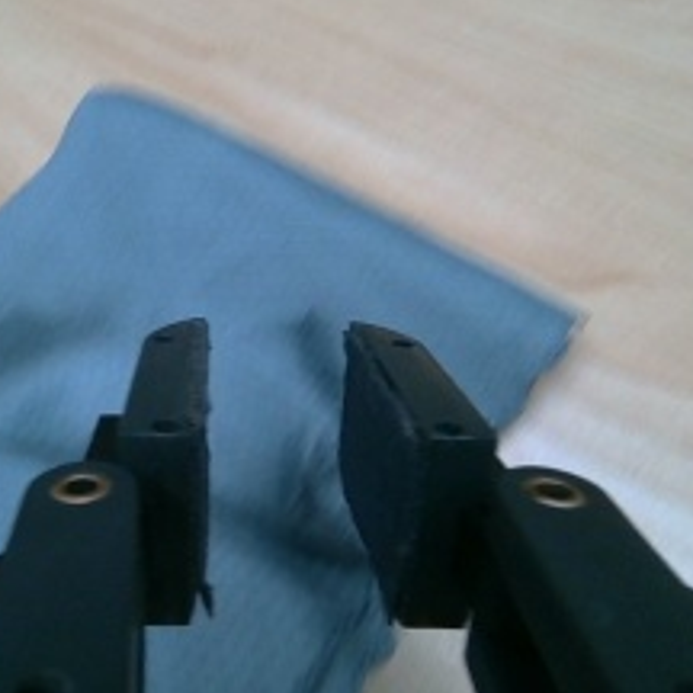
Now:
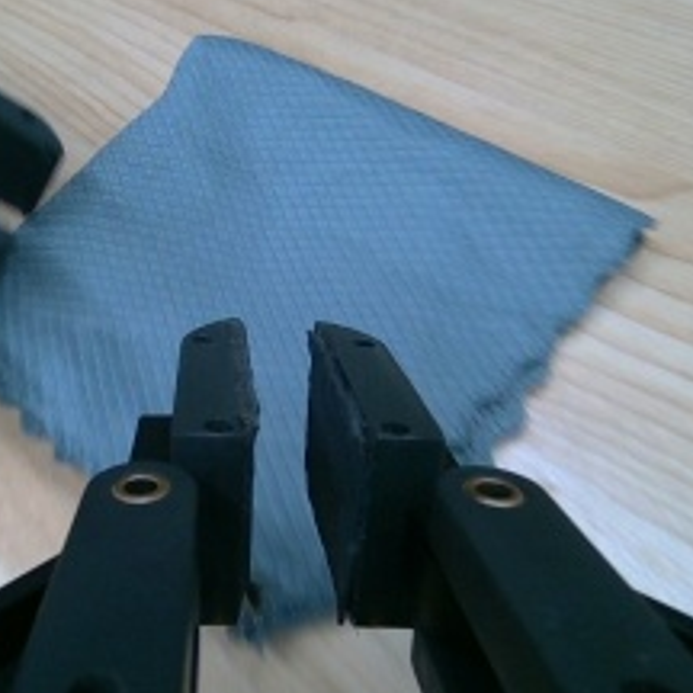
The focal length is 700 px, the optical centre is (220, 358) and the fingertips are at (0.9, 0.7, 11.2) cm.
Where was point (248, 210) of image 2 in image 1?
[153, 291]
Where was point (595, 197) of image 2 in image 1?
[522, 290]
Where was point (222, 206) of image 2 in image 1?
[124, 289]
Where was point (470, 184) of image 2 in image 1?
[389, 270]
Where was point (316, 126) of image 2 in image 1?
[219, 201]
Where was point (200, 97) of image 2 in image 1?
[93, 164]
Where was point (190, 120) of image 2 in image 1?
[83, 190]
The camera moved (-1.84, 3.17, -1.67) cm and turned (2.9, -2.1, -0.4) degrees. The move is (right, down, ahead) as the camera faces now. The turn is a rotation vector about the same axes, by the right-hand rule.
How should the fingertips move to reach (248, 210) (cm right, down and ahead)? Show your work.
Match in image 1: (153, 291)
Lens distortion: small
Corrected for the turn = (153, 291) rotated by (-2.9, 2.1, 0.4) degrees = (179, 326)
Parallax in y = 326 - 210 = 116 px
Pixels from centre = 326 - 358 = -32 px
Depth = (focal length · move down - pixels from centre · move ahead) / parallax = (700 · 3.17 - (-32) · (-1.67)) / 116 = (2219 - 53.44) / 116 = 2165.56 / 116 = 18.7 cm
Right of the camera = (x - centre x) · depth / focal length = (248 - 220) · 18.7 / 700 = 0.7 cm
Down from the camera = (y - centre y) · depth / focal length = (210 - 358) · 18.7 / 700 = -4.0 cm
From the fingertips = (right, down, depth) - fingertips = (0.7, -4.0, 18.7) - (0.9, 0.7, 11.2) = (-0.2, -4.7, 7.5) cm
Would the fingertips close on that exact spot? no
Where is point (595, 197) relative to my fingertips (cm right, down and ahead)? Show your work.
Match in image 1: (522, 290)
Lens distortion: small
Corrected for the turn = (522, 290) rotated by (-2.9, 2.1, 0.4) degrees = (552, 327)
Parallax in y = 327 - 197 = 130 px
Pixels from centre = 327 - 358 = -31 px
Depth = (focal length · move down - pixels from centre · move ahead) / parallax = (700 · 3.17 - (-31) · (-1.67)) / 130 = (2219 - 51.77) / 130 = 2167.23 / 130 = 16.7 cm
Right of the camera = (x - centre x) · depth / focal length = (595 - 220) · 16.7 / 700 = 8.9 cm
Down from the camera = (y - centre y) · depth / focal length = (197 - 358) · 16.7 / 700 = -3.8 cm
From the fingertips = (right, down, depth) - fingertips = (8.9, -3.8, 16.7) - (0.9, 0.7, 11.2) = (8.0, -4.5, 5.5) cm
Would the fingertips close on that exact spot? no
